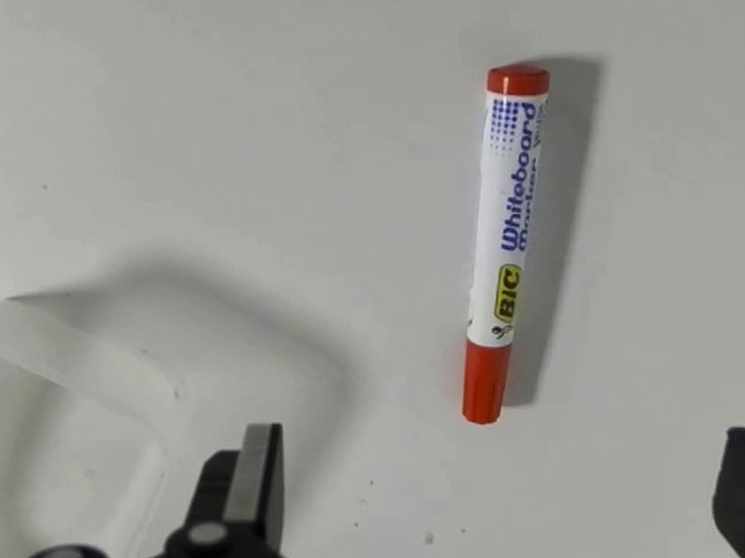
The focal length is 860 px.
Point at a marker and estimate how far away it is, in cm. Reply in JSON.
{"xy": [515, 83], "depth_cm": 27.5}
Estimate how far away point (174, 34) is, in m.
0.287
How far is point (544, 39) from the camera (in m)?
0.282
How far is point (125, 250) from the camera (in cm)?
32.7
